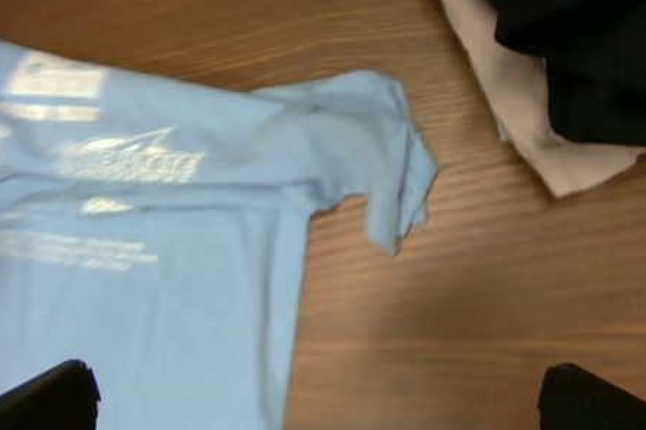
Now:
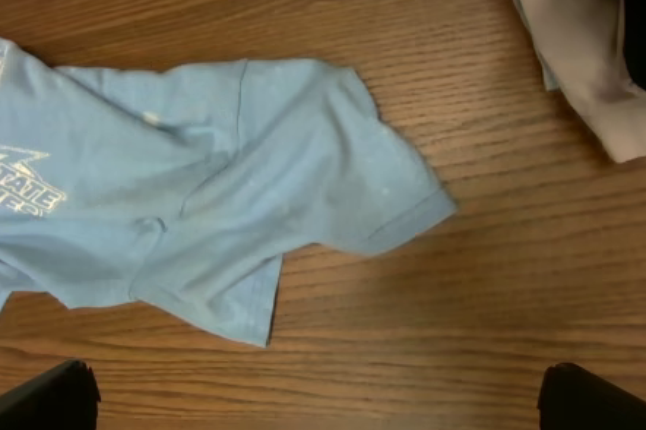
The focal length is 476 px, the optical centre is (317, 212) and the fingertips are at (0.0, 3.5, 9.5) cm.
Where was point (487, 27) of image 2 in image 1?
[454, 91]
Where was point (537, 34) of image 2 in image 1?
[490, 97]
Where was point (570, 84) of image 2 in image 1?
[518, 135]
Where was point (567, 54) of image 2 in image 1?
[513, 112]
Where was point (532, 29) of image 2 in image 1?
[487, 93]
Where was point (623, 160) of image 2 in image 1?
[561, 194]
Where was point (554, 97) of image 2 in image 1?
[507, 146]
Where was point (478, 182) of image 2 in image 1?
[450, 215]
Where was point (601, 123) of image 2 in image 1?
[542, 165]
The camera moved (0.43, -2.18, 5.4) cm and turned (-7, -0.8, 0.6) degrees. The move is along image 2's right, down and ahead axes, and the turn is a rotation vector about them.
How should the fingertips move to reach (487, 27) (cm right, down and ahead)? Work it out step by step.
In image 1: (454, 91)
Lens distortion: small
Corrected for the turn = (454, 91) rotated by (7, 0.8, -0.6) degrees = (465, 25)
Disparity in x = 465 - 487 = -22 px
Pixels from centre = 465 - 317 = 148 px
Depth = (focal length * move right - pixels from centre * move ahead) / disparity = (476 * 0.43 - 148 * 5.4) / (-22) = (204.68 - 799.2) / (-22) = -594.52 / (-22) = 27.0 cm
Right of the camera = (x - centre x) * depth / focal length = (487 - 317) * 27.0 / 476 = 9.6 cm
Down from the camera = (y - centre y) * depth / focal length = (27 - 212) * 27.0 / 476 = -10.5 cm
Offset = (right, down, depth) - fingertips = (9.6, -10.5, 27.0) - (0.0, 3.5, 9.5) = (9.6, -14.0, 17.5) cm
Between the fingers? no
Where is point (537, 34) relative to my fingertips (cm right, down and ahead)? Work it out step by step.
In image 1: (490, 97)
Lens distortion: small
Corrected for the turn = (490, 97) rotated by (7, 0.8, -0.6) degrees = (503, 30)
Disparity in x = 503 - 537 = -34 px
Pixels from centre = 503 - 317 = 186 px
Depth = (focal length * move right - pixels from centre * move ahead) / disparity = (476 * 0.43 - 186 * 5.4) / (-34) = (204.68 - 1004.4) / (-34) = -799.72 / (-34) = 23.5 cm
Right of the camera ~ 10.9 cm
Down from the camera ~ -8.9 cm
Offset = (right, down, depth) - fingertips = (10.9, -8.9, 23.5) - (0.0, 3.5, 9.5) = (10.9, -12.4, 14.0) cm
Between the fingers? no
